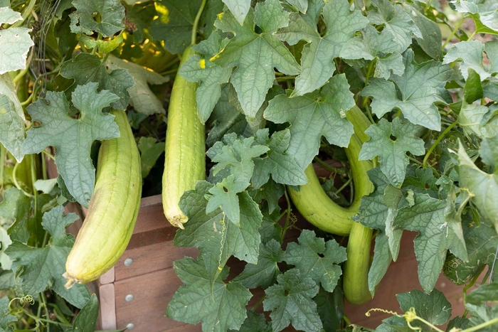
From the viewpoint of this photo, the large leaf at (48, 260) is 5ft away.
The distance from the camera to the long green gourd at (343, 215) is 5ft.
Looking through the camera, the wooden slat at (150, 259) is about 5ft away.
